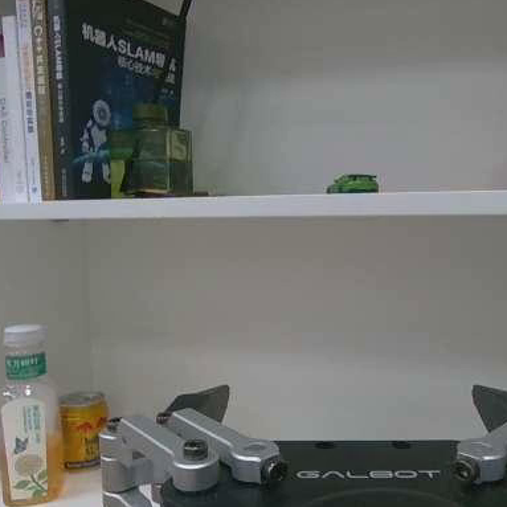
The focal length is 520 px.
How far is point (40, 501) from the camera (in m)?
0.591
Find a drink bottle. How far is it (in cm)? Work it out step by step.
Location: (28, 414)
Edges: (28, 324), (32, 504)
Size in the image = √((32 - 28)² + (504 - 324)²) = 180 px
Actual size ≈ 20.6 cm
Distance from the camera = focal length · actual size / size in the image = 520 · 20.6 / 180 = 59.5 cm
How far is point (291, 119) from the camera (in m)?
0.680
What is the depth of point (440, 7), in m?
0.608
